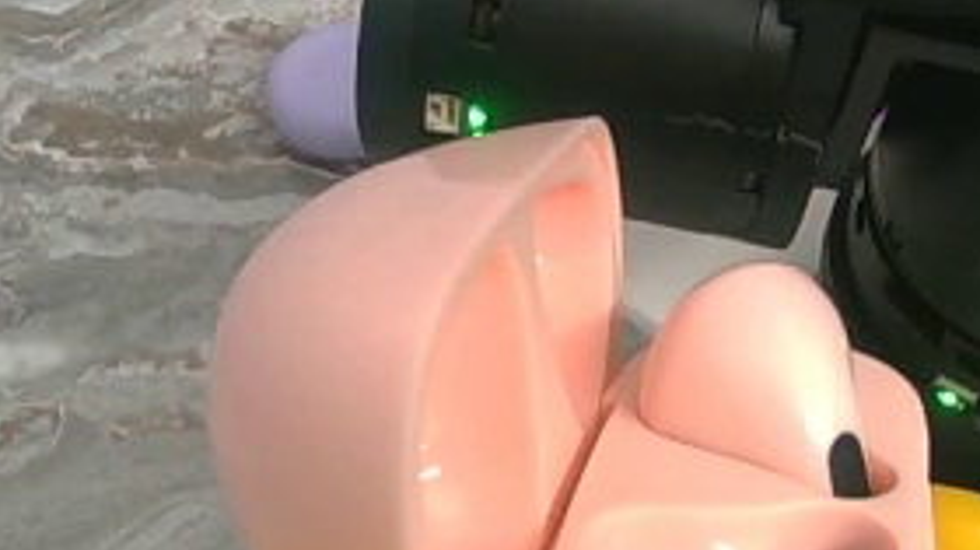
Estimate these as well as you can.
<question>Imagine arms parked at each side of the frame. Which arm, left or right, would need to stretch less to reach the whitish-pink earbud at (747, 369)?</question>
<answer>Right</answer>
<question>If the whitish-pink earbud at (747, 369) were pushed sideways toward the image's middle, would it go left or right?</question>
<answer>Left</answer>
